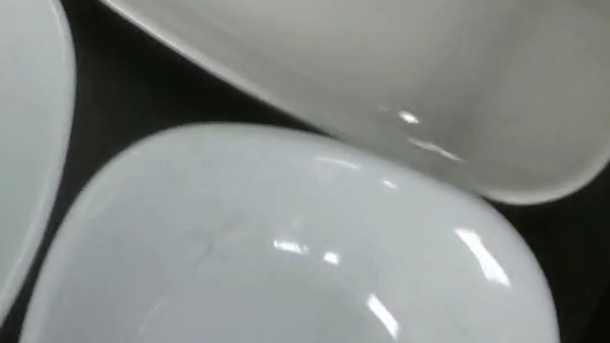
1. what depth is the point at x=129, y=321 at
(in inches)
9.5in
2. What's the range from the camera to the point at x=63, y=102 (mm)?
226mm
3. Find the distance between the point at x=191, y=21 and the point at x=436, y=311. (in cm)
9.3cm
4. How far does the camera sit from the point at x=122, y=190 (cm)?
23.2cm
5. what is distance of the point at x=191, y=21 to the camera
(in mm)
261mm
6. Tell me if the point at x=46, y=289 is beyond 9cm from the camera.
Yep
